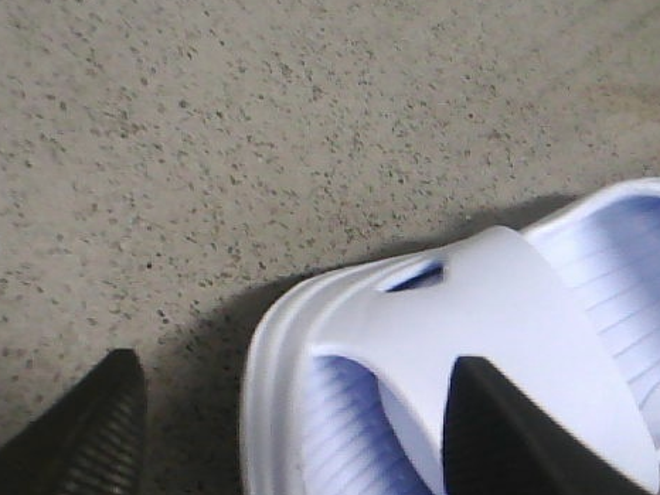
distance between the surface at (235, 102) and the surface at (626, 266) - 16.2 cm
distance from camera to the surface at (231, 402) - 21.2 cm
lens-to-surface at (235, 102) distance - 26.0 cm
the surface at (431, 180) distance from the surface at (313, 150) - 6.2 cm
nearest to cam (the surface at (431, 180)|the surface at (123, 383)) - The surface at (123, 383)
